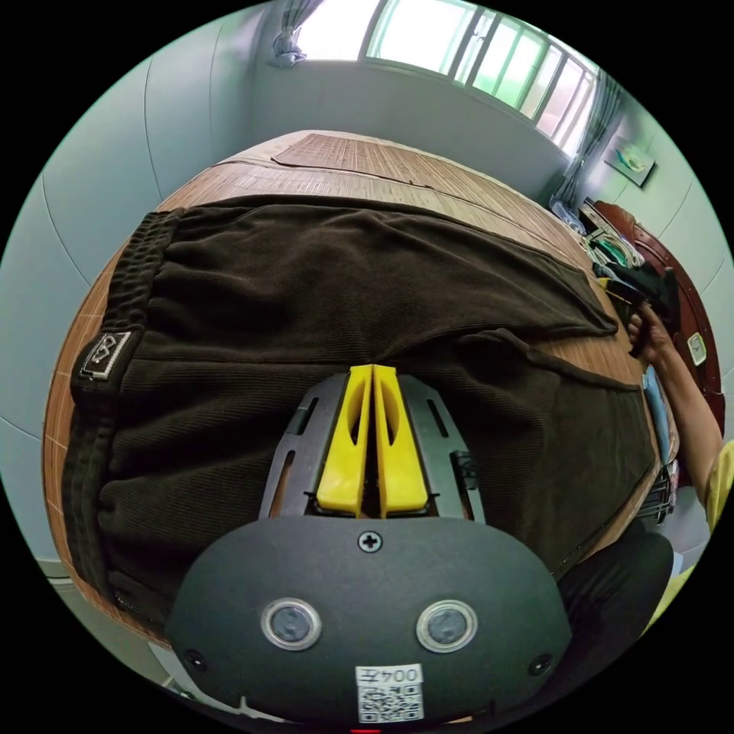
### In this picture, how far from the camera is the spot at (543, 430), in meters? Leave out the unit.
0.147

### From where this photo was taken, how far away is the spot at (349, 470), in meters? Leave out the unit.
0.070

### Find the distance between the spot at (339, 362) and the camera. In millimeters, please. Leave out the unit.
152

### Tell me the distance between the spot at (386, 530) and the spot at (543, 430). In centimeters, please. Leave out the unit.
17.6

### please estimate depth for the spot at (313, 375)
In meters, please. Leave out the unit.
0.134

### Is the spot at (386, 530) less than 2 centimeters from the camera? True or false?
False.

